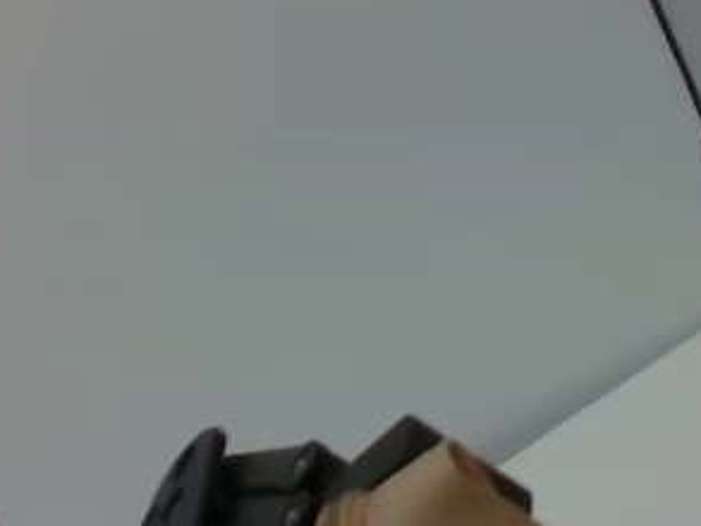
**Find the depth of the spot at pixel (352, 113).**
67 cm

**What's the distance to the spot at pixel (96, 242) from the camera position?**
66 cm

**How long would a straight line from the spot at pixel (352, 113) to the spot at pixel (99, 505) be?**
22 cm

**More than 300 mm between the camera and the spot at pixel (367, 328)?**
yes

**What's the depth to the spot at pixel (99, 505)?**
69 cm

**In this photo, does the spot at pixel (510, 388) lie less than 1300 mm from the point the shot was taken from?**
yes

